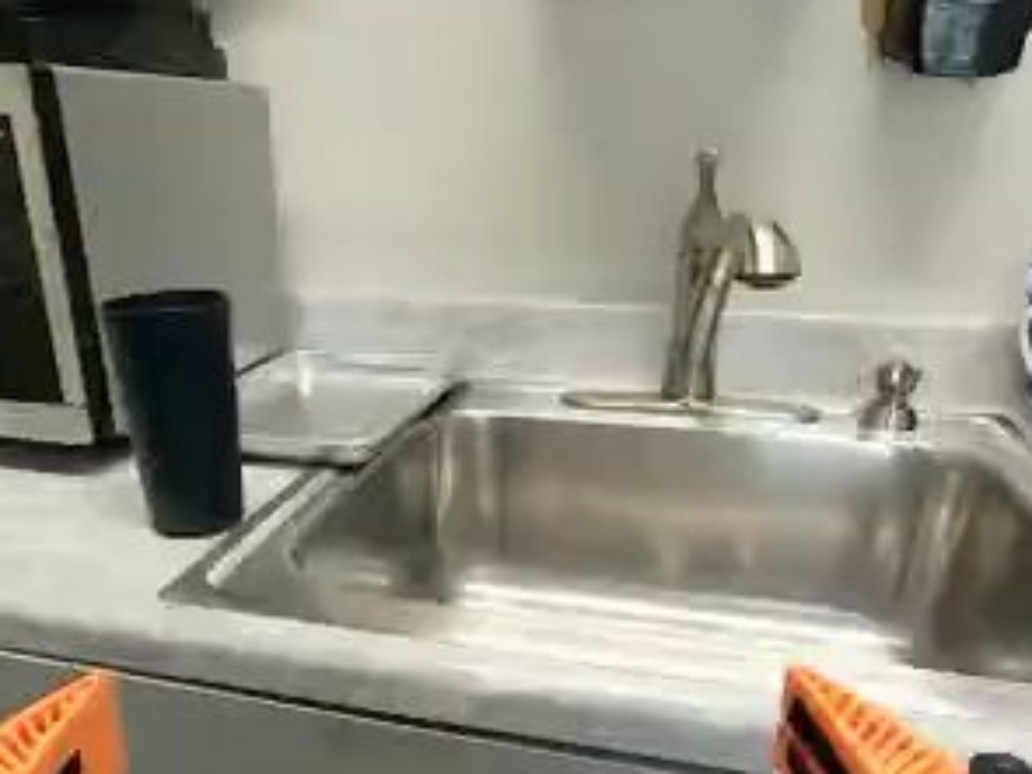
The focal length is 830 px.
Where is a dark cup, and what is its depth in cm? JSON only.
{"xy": [173, 362], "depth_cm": 55.6}
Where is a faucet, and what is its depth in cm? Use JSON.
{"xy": [771, 250], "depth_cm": 62.4}
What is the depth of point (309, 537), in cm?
62.8
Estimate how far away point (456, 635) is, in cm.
48.7
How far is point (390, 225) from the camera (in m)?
1.001
